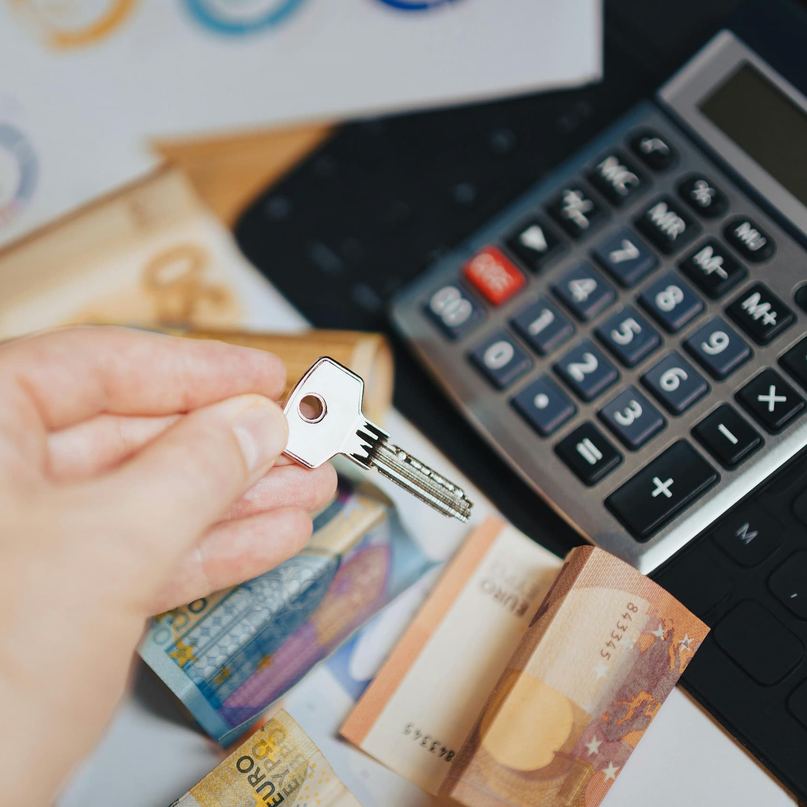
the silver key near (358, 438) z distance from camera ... 9.3 inches
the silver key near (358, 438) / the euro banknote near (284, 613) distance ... 2.0 inches
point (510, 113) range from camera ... 11.7 inches
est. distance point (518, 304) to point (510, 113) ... 2.6 inches
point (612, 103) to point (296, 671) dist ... 7.1 inches
